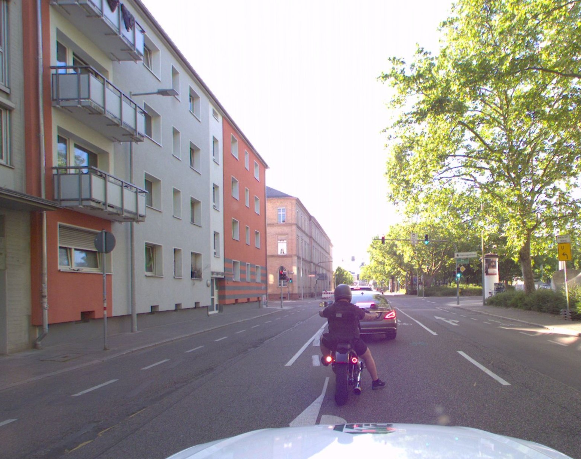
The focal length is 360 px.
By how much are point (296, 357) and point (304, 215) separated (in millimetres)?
49236

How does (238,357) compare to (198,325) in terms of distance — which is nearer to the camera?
(238,357)

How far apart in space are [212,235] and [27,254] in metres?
11.4

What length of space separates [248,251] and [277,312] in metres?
5.29

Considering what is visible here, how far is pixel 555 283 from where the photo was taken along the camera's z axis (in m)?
15.5

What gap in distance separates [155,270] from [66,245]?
15.1 feet

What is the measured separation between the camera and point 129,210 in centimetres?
1299

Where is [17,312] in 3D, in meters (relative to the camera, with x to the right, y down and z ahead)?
(-6.68, 2.15, 10.34)

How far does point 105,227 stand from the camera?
44.3ft

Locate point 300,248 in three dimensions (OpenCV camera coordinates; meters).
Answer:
(1.73, 2.71, 52.56)

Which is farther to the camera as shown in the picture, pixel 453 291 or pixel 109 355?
pixel 453 291

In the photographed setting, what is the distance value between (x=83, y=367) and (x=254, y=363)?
3.91 metres

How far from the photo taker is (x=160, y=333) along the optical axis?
1375 cm

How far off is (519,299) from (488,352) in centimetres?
1372

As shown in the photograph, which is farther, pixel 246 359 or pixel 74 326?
pixel 74 326

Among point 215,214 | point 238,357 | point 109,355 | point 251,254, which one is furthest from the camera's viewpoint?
point 251,254

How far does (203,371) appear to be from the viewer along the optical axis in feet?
23.9

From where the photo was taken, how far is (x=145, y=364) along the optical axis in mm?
8429

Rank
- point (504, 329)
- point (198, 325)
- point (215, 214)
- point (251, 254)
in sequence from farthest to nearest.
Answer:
point (251, 254) → point (215, 214) → point (198, 325) → point (504, 329)

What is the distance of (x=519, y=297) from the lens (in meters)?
18.3

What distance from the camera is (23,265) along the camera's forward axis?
10.7 m

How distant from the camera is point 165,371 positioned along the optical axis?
24.3ft

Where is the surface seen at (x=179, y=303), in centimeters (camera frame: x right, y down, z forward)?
(-499, 348, 1780)
